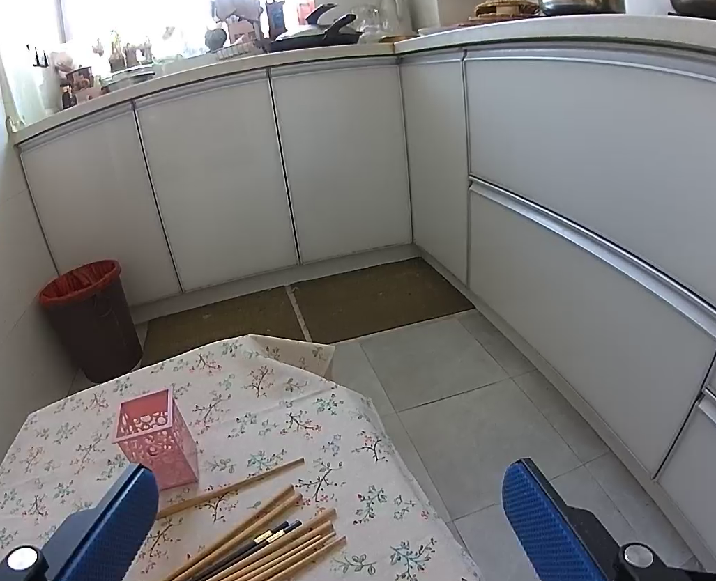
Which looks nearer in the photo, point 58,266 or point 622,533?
point 622,533

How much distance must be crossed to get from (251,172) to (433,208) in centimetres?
55.5

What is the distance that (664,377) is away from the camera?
533mm

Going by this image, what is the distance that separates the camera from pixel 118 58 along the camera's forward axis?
1390 millimetres

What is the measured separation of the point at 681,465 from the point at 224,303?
1.344 meters

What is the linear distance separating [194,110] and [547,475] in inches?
49.70

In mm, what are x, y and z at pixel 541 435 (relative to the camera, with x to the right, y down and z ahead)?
(383, 286, 793)

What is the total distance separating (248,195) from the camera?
126.4 cm

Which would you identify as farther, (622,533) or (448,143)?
(448,143)

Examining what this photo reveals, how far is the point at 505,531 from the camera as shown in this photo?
2.012 ft

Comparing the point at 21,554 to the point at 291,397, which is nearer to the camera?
the point at 21,554

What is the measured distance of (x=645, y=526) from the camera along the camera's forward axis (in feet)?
1.817

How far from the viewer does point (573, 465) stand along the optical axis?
0.713 meters

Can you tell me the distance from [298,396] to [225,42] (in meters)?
1.576

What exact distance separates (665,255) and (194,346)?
117.4cm

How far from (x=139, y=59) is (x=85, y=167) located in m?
0.727

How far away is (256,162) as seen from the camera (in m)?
1.228

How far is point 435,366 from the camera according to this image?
1.023 metres

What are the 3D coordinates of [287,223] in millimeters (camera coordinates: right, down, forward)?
(-221, -216, 1345)

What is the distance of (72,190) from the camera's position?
1.068m

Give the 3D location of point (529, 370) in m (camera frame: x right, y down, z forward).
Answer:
(0.421, 0.184, 0.978)

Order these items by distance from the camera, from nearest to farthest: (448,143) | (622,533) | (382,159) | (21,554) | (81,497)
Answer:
(21,554), (81,497), (622,533), (448,143), (382,159)

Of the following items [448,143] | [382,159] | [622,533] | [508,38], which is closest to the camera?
[622,533]
